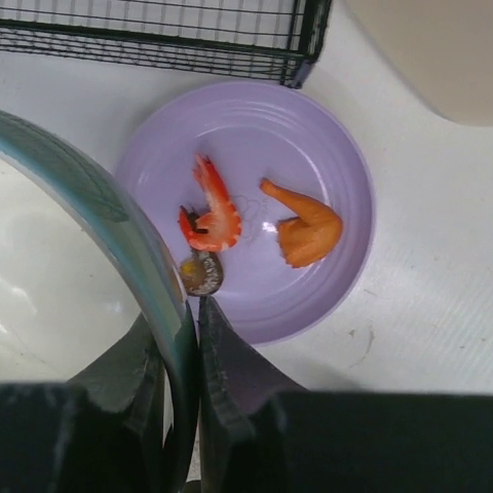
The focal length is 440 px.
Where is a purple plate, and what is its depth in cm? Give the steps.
Position in the image: (268, 136)
Opposite edges: (179, 98), (344, 296)
Apparent size = √((344 - 179)² + (296 - 98)²) = 258 px
Real size ≈ 18.9 cm
Depth = focal length · real size / apparent size = 440 · 18.9 / 258 = 32.2 cm
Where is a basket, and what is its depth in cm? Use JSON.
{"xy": [266, 30], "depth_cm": 32.5}
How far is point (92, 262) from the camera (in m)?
0.160
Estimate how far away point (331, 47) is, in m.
0.323
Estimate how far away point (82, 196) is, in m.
0.098
